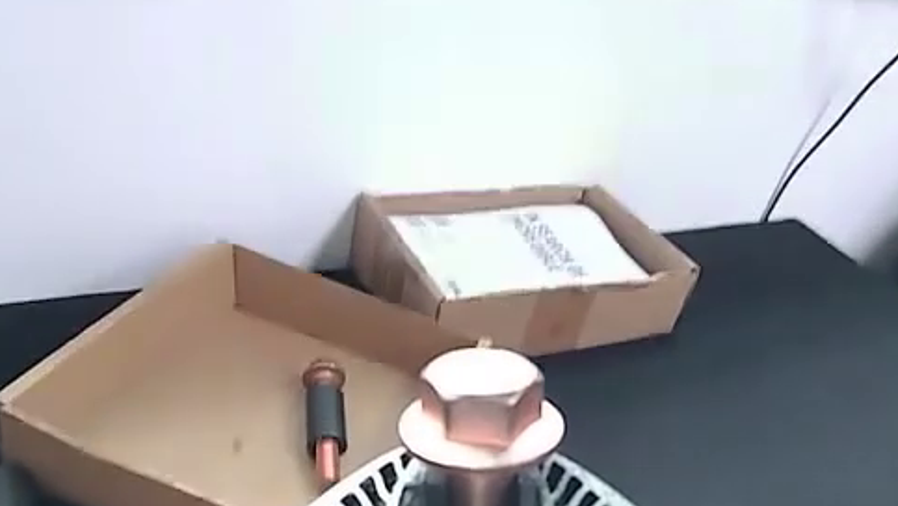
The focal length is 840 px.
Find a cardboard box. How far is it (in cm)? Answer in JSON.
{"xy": [160, 421], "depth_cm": 38.6}
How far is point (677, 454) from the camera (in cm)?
49.5
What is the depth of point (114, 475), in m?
0.334
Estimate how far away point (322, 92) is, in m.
0.477
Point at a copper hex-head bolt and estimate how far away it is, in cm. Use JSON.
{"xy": [482, 425], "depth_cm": 11.8}
